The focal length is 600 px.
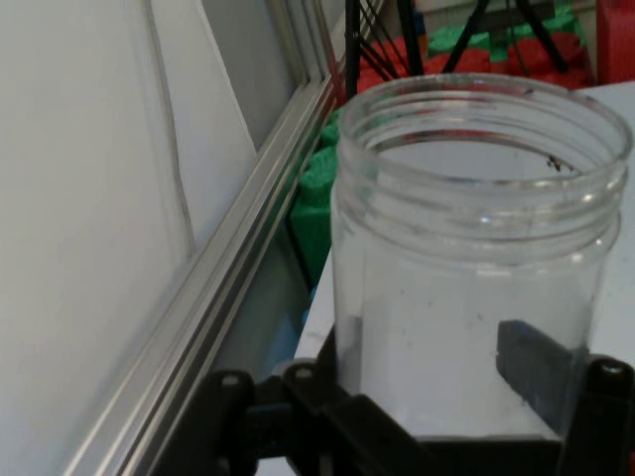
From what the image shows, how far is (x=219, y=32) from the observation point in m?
0.884

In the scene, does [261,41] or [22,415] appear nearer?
[22,415]

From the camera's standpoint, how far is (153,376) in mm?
567

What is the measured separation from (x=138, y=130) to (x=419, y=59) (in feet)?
1.555

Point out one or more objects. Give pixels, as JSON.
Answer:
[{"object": "jar", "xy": [476, 249]}]

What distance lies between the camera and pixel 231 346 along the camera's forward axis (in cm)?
83.4

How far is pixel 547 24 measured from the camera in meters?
1.122

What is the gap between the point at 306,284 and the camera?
111.5 cm

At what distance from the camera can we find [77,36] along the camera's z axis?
61.1 cm

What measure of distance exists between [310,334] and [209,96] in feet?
1.426

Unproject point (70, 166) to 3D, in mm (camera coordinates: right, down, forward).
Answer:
(-239, -70, 587)

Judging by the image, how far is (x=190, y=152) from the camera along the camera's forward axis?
0.783 meters

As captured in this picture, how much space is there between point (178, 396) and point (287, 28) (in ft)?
2.445

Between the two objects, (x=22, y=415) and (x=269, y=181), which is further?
(x=269, y=181)

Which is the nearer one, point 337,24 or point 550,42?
point 550,42

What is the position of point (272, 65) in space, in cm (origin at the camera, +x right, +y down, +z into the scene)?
(-7.8, -30.1, 105.0)

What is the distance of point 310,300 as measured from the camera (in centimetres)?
112.7

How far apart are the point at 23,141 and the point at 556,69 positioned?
0.780 m
